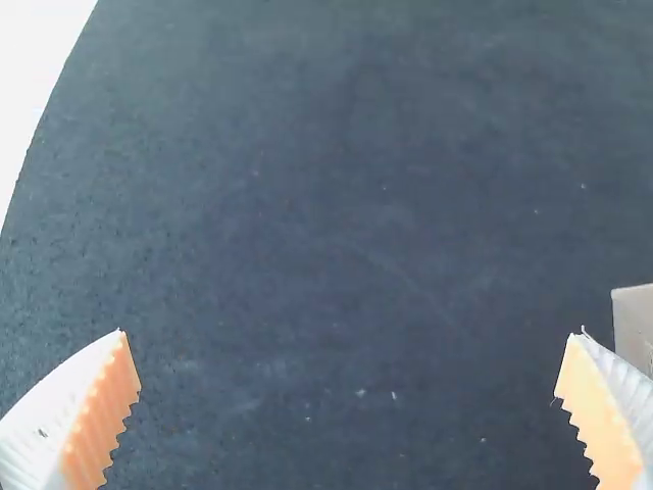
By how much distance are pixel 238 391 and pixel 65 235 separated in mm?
190

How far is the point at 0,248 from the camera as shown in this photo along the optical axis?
0.37 m

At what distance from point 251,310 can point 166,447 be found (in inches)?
4.21

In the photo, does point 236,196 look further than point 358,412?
Yes

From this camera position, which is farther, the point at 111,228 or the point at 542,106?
the point at 542,106

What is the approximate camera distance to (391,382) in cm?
33.5

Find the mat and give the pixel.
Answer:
(307,204)

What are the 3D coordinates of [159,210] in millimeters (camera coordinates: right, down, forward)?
(-144, -33, 400)

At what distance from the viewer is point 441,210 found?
412mm

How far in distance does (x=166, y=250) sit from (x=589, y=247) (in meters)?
0.32

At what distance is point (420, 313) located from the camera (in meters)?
0.36

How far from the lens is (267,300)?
1.190 feet

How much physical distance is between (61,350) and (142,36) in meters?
0.37

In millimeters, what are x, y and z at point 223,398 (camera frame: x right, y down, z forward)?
(-77, 86, 323)

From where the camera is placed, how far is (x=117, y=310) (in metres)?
0.35

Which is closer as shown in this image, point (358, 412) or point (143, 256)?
point (358, 412)

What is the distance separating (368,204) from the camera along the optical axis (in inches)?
16.22

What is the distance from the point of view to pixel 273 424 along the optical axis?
12.43 inches
